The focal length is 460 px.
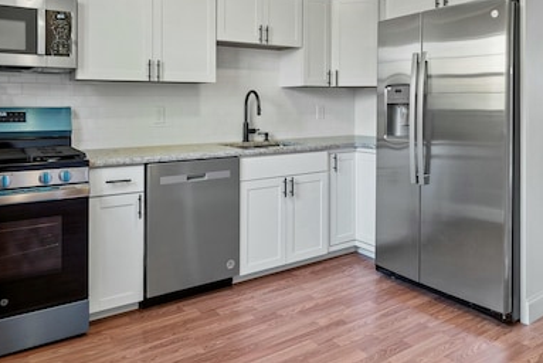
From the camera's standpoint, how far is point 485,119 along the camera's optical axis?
2.68 meters

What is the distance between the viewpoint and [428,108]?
9.70ft

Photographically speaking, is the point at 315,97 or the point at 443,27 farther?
the point at 315,97

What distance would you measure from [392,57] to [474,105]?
0.72 m

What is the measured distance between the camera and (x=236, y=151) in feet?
10.3

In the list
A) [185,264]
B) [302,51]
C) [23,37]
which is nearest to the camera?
[23,37]

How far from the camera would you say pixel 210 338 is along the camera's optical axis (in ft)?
8.53

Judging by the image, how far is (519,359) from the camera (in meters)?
2.39

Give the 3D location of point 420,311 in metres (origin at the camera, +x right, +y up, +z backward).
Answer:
(0.92, -0.79, -2.94)

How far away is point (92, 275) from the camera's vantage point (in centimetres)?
269

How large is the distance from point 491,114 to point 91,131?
2.52m

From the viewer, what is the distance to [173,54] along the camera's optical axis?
3.06 m

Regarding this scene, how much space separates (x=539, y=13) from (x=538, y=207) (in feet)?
3.77

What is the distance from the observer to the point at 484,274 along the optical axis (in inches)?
111

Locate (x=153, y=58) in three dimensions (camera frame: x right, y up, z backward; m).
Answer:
(-0.77, 0.81, -2.98)

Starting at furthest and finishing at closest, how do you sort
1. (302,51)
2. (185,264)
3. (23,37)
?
(302,51), (185,264), (23,37)

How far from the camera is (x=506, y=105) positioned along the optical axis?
2.58 metres

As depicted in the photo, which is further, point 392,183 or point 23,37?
point 392,183

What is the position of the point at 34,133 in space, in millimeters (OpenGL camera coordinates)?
(-1443, 295, -2816)

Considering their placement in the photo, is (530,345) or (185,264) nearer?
(530,345)

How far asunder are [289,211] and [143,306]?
1.19 metres

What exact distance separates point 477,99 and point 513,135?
0.94 feet

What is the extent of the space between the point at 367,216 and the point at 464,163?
112cm
